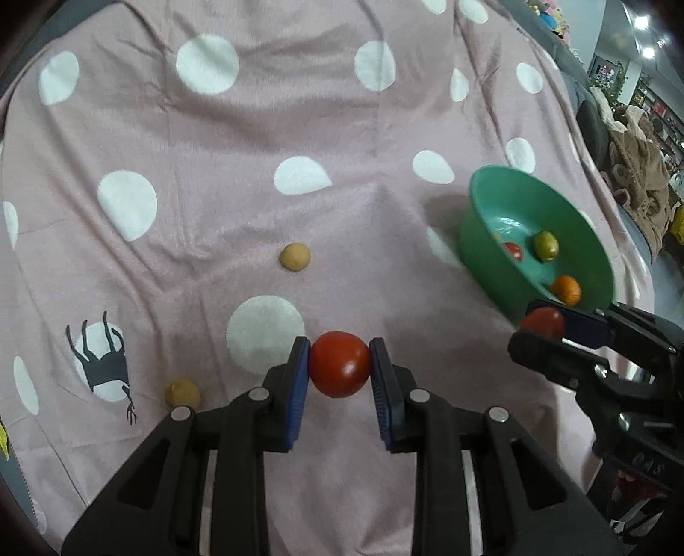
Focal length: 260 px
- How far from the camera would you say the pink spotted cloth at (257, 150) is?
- 259 mm
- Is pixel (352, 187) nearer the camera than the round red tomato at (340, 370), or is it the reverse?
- the round red tomato at (340, 370)
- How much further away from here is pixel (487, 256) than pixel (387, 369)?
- 96 mm
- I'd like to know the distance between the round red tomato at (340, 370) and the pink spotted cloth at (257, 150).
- 259 mm
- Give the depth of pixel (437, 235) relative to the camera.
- 234 mm
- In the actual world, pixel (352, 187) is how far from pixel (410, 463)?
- 264 mm
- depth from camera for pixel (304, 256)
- 237 mm
